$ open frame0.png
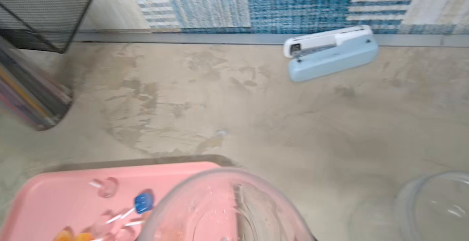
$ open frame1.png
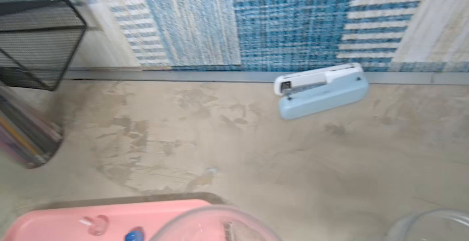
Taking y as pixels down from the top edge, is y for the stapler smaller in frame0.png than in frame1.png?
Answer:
yes
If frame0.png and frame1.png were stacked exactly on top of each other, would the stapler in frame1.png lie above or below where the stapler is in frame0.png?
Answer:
below
